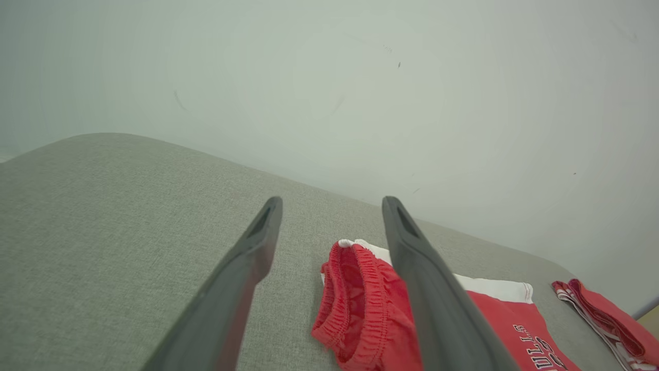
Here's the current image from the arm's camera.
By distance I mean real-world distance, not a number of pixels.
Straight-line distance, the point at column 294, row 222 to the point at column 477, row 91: 46.3 centimeters.
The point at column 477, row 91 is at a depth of 50.7 centimeters.
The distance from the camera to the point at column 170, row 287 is 19.2 centimeters.
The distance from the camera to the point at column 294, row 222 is 31.1 centimeters.
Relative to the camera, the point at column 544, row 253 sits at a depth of 71.6 centimeters.
